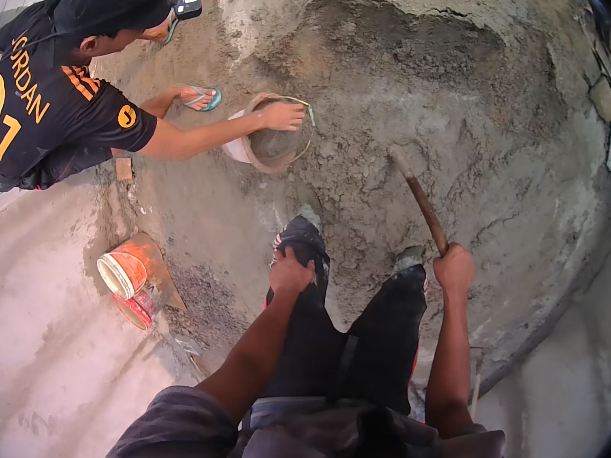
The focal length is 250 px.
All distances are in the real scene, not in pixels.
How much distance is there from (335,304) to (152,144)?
3.454ft

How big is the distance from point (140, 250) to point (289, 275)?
1097 millimetres

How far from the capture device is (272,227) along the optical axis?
3.602 feet

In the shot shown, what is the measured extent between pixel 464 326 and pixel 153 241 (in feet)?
5.037

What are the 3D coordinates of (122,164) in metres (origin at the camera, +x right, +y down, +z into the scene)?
(-1.015, -0.362, 1.082)

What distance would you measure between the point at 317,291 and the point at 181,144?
0.503 metres

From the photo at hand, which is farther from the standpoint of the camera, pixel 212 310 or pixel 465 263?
pixel 212 310

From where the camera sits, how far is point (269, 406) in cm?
41.0

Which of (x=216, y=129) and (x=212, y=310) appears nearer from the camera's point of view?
(x=216, y=129)

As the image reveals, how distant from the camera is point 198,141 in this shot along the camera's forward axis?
540mm

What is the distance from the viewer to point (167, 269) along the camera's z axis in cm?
140.7

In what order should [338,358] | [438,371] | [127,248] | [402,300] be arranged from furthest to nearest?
[127,248], [402,300], [338,358], [438,371]

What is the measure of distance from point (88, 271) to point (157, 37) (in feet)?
4.199

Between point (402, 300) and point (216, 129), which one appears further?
point (402, 300)

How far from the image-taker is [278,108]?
0.650 meters

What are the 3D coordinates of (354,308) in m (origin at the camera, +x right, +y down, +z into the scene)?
(0.245, 0.391, 1.175)

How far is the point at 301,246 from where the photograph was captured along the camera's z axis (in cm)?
69.6

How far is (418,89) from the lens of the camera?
0.697 metres

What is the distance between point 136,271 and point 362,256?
3.900 ft

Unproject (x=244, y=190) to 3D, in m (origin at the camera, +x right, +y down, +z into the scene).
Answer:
(-0.252, -0.159, 1.009)

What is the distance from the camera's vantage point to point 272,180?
1.014 meters

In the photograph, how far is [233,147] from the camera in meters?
0.785

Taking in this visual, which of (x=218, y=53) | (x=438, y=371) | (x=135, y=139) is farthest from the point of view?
(x=218, y=53)
